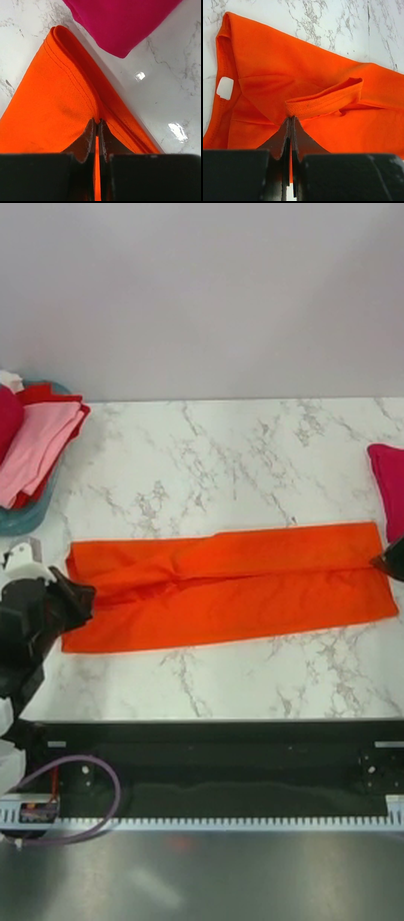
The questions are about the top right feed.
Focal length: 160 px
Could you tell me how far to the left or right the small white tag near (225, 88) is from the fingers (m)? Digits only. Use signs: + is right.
-0.083
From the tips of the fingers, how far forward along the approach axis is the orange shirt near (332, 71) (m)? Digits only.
0.145
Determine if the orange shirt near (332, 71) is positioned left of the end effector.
no
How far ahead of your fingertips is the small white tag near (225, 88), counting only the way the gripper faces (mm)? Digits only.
61
